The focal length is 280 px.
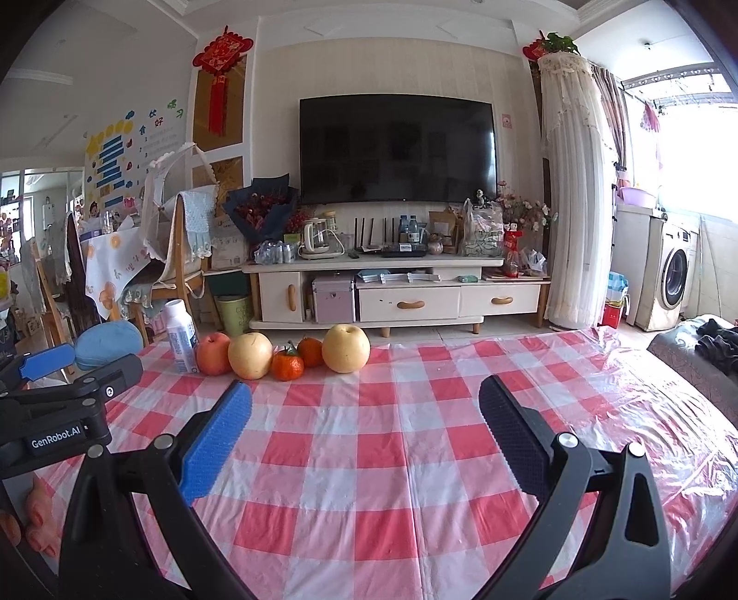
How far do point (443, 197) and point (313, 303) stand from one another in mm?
1001

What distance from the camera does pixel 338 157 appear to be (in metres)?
1.516

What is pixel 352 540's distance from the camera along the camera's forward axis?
18.2cm

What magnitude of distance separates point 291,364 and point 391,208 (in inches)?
56.02

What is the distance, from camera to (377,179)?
1.560 m

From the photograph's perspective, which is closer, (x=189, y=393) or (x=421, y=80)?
(x=189, y=393)

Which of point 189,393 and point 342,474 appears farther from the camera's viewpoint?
point 189,393

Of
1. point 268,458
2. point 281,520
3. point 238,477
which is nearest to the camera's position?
point 281,520

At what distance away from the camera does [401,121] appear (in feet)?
4.723

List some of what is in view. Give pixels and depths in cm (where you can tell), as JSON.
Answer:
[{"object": "red apple", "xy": [213, 353], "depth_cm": 42.8}, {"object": "red-and-white checked tablecloth", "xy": [391, 462], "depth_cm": 27.6}, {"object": "dark sofa", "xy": [693, 359]}, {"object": "white plastic bottle", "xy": [181, 342], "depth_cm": 42.2}]

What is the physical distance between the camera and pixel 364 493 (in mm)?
236

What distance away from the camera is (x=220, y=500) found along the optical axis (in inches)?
8.26

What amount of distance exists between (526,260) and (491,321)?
17.60 inches

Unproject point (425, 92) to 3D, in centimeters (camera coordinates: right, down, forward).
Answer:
(38.8, -132.4, 140.8)

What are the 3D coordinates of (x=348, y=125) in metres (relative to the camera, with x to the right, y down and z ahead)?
(-0.098, -1.047, 1.450)

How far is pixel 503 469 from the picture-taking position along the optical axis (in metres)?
0.243

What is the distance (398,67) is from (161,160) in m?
1.505

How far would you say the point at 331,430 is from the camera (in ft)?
1.084
